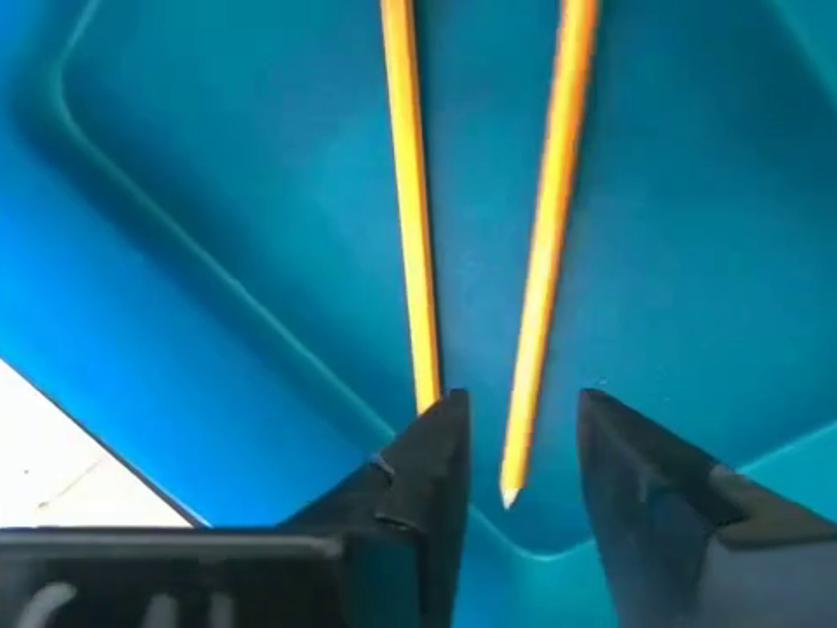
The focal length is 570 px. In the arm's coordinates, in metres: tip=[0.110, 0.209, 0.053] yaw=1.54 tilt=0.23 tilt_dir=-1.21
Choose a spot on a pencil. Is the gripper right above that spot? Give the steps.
Pencil: at (518, 442)
Where the gripper would land: (562, 291)
Error right in the picture: about -0.011 m
Error up in the picture: about -0.053 m
Picture right, in the arm's axes = (cos(yaw), sin(yaw)) = (cos(1.54), sin(1.54)) = (0.031, 1.000)
Picture up, in the arm's axes = (-sin(yaw), cos(yaw)) = (-1.000, 0.031)
Move = error right * picture right + error up * picture up = -0.011 * (0.031, 1.000) + (-0.053) * (-1.000, 0.031) = (0.053, -0.013) m
Goal = tip + move = (0.110, 0.209) + (0.053, -0.013) = (0.163, 0.196) m
Length of the move = sqrt(0.053^2 + (-0.013)^2) = 0.055 m
Lined up (within 0.02 m)? 0.055 >= 0.02, so no
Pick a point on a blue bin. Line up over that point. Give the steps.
Blue bin: at (161, 232)
Where the gripper would land: (562, 291)
Error right in the picture: about -0.128 m
Error up in the picture: about 0.013 m
Picture right, in the arm's axes = (cos(yaw), sin(yaw)) = (cos(1.54), sin(1.54)) = (0.031, 1.000)
Picture up, in the arm's axes = (-sin(yaw), cos(yaw)) = (-1.000, 0.031)
Move = error right * picture right + error up * picture up = -0.128 * (0.031, 1.000) + 0.013 * (-1.000, 0.031) = (-0.017, -0.128) m
Goal = tip + move = (0.110, 0.209) + (-0.017, -0.128) = (0.093, 0.081) m
Length of the move = sqrt((-0.017)^2 + (-0.128)^2) = 0.129 m
Lined up to begin with (within 0.02 m)? 0.129 >= 0.02, so no
